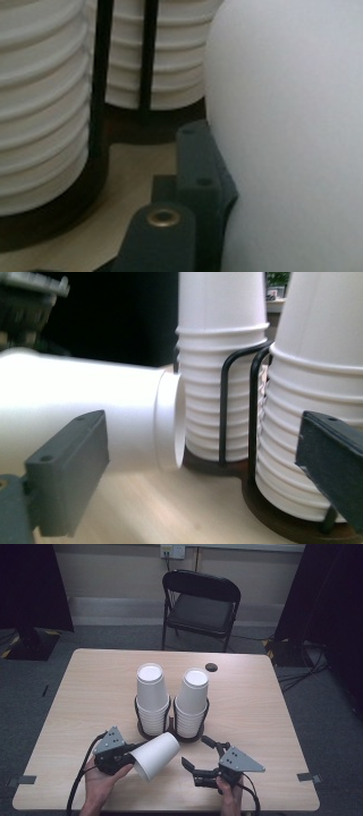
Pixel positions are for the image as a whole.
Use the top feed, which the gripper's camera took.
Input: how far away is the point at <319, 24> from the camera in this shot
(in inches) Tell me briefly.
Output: Roughly 3.3 inches.
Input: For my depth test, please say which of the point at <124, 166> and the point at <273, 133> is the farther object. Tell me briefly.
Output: It would be the point at <124, 166>.
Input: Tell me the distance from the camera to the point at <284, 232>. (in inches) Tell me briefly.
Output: I'd say 2.6 inches.
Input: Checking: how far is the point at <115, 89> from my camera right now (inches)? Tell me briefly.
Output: Somewhere near 8.8 inches.
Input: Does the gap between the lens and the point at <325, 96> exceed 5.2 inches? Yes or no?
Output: no
